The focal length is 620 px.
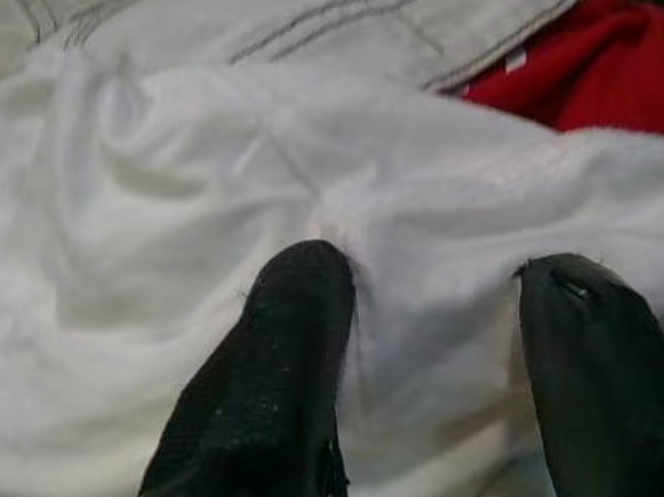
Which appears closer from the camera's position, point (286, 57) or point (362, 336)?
point (362, 336)

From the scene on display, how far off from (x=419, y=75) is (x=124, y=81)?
7.8 cm

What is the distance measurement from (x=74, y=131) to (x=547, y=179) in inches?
4.40

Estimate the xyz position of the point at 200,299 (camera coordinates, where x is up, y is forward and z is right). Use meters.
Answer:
(-0.010, 0.125, -0.026)

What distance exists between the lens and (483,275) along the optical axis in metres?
0.102

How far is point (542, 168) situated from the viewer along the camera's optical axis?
117mm

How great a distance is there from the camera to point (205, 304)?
12.4 centimetres

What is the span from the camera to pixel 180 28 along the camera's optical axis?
0.174 m

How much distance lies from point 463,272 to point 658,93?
8.5cm

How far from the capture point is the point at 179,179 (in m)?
0.140

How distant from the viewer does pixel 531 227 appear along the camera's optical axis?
112 mm

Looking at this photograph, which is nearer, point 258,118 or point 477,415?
point 477,415

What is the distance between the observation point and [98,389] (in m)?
0.129

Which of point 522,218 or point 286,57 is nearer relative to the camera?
point 522,218

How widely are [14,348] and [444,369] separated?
0.101 meters

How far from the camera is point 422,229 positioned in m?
0.110

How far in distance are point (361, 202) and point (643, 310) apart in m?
0.061

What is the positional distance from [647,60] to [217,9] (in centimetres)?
11.9

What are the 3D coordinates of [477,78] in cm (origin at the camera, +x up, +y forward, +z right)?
(4.7, 17.0, 4.0)

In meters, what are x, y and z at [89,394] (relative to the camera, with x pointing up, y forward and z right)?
(-0.029, 0.130, -0.049)

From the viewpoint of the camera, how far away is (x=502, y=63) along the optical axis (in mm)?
174
